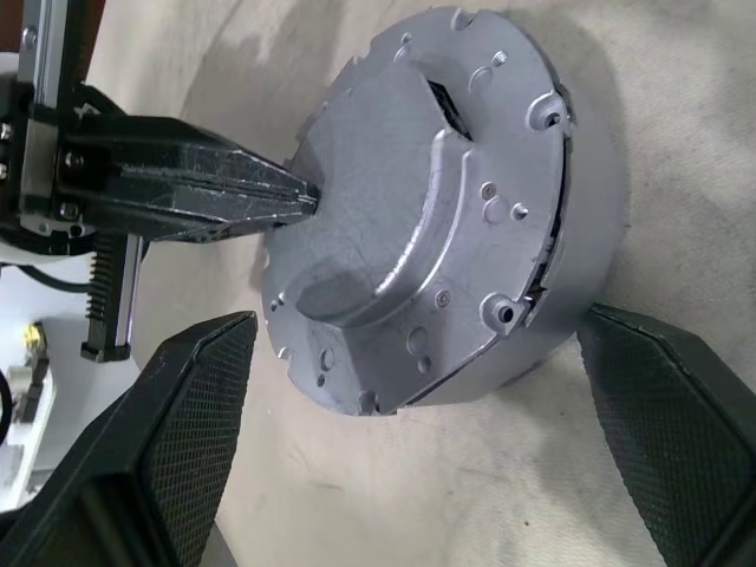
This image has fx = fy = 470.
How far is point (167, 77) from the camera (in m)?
0.296
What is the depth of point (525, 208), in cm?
8.0
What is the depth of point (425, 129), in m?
0.094
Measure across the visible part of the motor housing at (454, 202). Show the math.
True size ≈ 9.0 cm
Edge pixels: (285, 359), (569, 96)
Apparent size = √((569 − 285)² + (359 − 96)²) = 387 px
